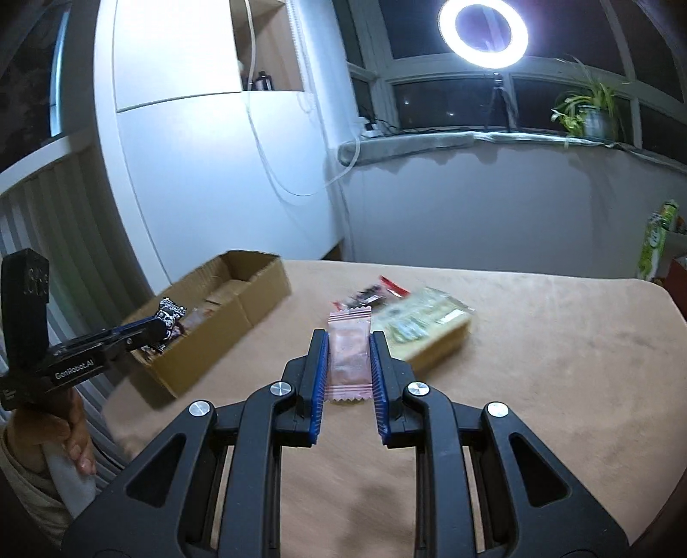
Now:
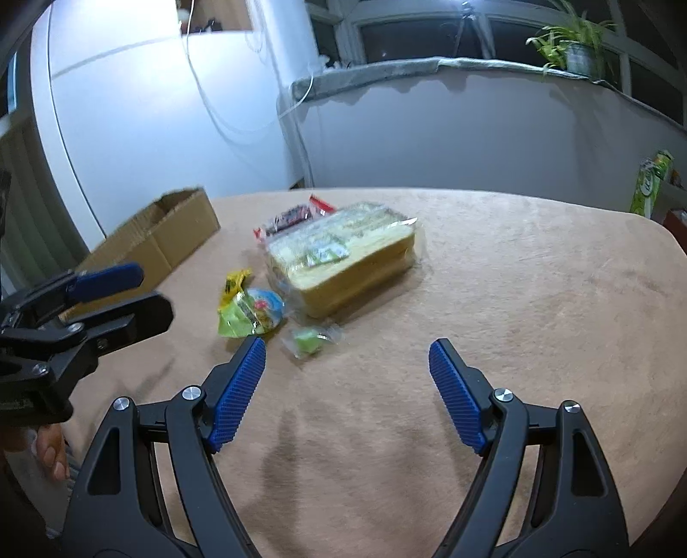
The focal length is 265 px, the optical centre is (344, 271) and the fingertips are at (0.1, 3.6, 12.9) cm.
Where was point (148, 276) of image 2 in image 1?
[231, 331]
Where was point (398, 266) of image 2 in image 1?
[459, 341]
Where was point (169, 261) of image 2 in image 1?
[249, 319]
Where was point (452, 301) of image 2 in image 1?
[494, 364]
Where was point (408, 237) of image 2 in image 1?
[467, 321]
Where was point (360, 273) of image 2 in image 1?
[435, 347]
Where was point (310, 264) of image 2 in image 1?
[398, 340]
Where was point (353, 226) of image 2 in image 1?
[428, 312]
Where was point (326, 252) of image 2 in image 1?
[409, 331]
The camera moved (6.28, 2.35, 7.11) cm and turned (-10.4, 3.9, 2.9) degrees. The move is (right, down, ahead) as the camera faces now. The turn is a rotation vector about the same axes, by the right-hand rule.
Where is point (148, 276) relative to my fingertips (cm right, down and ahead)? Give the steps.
Match in image 1: (231, 331)
Lens distortion: too large to triangulate
Depth by eye ~ 24.9 cm
Right of the camera ~ -23.0 cm
Down from the camera ~ 0.6 cm
Offset = (right, down, depth) - fingertips = (-23.0, 0.6, 24.9) - (0.1, 3.6, 12.9) = (-23.1, -3.0, 12.0) cm
If I closed now, would that point be between the fingertips? no
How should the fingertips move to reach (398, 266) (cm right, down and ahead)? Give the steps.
Match in image 1: (459, 341)
Lens distortion: too large to triangulate
Depth by eye ~ 19.9 cm
Right of the camera = (x - centre x) * depth / focal length = (398 - 344) * 19.9 / 265 = 4.1 cm
Down from the camera = (y - centre y) * depth / focal length = (266 - 271) * 19.9 / 265 = -0.4 cm
Offset = (right, down, depth) - fingertips = (4.1, -0.4, 19.9) - (0.1, 3.6, 12.9) = (4.0, -4.0, 7.0) cm
If I closed now, would that point be between the fingertips? no
